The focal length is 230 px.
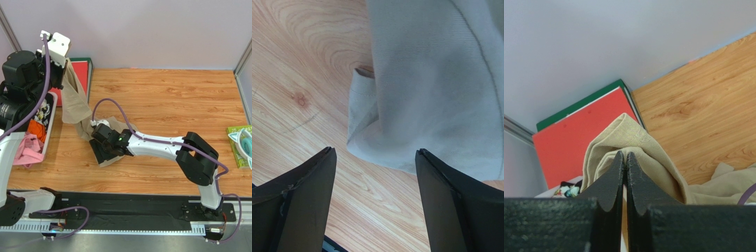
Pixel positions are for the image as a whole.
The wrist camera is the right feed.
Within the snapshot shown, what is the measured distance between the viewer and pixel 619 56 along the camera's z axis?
638 mm

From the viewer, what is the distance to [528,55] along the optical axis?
551 mm

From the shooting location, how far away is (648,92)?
74.1 centimetres

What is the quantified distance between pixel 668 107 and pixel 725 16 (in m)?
0.30

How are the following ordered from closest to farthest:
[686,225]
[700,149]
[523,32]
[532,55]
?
[686,225], [523,32], [532,55], [700,149]

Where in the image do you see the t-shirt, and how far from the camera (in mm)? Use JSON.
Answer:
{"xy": [652, 152], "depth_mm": 158}

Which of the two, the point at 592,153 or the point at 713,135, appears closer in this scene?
the point at 592,153

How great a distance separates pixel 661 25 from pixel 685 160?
0.36 m

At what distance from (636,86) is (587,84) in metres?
0.17

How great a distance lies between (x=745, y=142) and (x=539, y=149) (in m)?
0.57

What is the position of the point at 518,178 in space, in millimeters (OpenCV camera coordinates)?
(-328, 153, 661)

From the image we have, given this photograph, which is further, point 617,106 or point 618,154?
point 617,106

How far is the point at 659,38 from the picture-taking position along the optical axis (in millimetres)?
632

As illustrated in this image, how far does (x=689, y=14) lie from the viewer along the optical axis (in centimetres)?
60.0

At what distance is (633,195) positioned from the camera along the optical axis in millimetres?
79

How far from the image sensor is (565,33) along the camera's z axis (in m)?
0.54

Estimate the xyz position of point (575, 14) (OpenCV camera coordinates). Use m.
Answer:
(-0.123, -0.251, 0.509)

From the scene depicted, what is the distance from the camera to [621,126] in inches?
6.03
